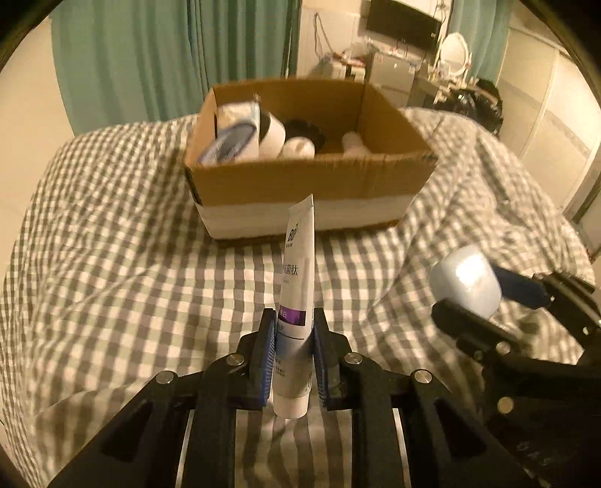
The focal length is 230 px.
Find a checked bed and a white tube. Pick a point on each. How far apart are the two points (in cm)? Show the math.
Checked bed: pixel (113, 263), depth ≈ 17.6 cm
White tube: pixel (296, 300), depth ≈ 10.5 cm
Offset in the image plane ≈ 17.6 cm
Depth offset = 17.6 - 10.5 = 7.1 cm
Distance = √(offset in the image plane² + depth offset²) = √(17.6² + 7.1²) = 19.0 cm
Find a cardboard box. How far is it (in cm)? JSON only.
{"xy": [301, 184], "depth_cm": 17.0}
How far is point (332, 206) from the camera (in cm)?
19.9
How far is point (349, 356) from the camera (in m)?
0.081
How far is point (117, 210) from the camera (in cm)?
22.0
